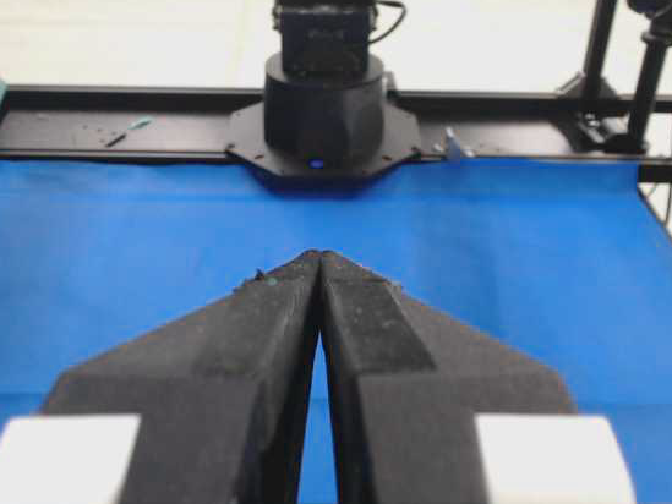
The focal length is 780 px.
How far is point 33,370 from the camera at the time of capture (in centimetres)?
53.5

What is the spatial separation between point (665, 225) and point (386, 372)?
67.3cm

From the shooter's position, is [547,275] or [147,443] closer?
[147,443]

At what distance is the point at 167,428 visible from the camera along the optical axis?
88 mm

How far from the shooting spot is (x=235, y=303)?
12.3 cm

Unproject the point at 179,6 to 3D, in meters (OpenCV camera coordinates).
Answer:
(-0.563, -0.883, 2.773)

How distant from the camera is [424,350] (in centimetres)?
10.1

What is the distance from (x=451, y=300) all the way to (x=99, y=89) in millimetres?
517

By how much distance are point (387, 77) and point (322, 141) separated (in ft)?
0.698

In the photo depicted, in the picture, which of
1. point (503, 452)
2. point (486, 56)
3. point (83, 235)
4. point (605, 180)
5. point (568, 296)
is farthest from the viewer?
point (486, 56)

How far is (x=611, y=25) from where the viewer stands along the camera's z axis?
85.8cm

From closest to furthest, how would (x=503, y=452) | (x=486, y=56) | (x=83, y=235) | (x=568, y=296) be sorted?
(x=503, y=452)
(x=568, y=296)
(x=83, y=235)
(x=486, y=56)

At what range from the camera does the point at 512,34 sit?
2547 mm

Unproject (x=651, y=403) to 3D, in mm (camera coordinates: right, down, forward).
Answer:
(211, 101, 528)

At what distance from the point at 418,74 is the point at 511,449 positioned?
2249 millimetres

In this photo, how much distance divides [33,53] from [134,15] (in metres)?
0.446

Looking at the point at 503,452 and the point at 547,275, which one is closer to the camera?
the point at 503,452

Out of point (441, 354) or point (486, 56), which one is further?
point (486, 56)

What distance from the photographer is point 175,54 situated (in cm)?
238.2

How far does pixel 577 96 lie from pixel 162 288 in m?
0.550

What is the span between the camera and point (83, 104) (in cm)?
90.0

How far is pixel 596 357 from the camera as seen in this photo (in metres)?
0.564

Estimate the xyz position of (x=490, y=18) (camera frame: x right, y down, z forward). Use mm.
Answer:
(528, -799, 2676)
